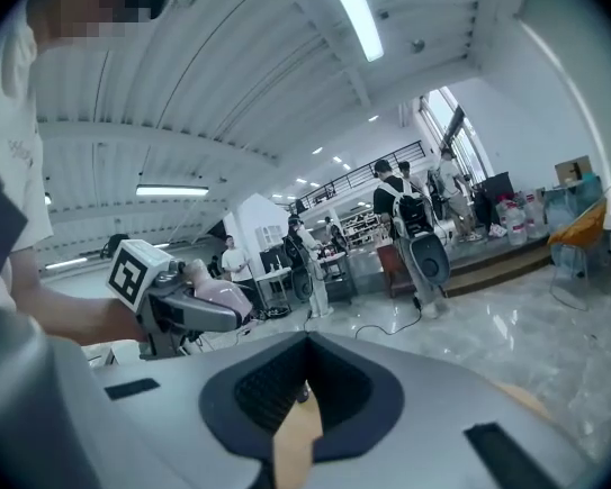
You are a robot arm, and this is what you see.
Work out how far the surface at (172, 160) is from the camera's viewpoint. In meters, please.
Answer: I'd estimate 1.92 m.
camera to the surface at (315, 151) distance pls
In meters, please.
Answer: Estimated at 2.74 m.
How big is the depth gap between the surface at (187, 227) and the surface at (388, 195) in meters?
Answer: I'd say 2.87 m.
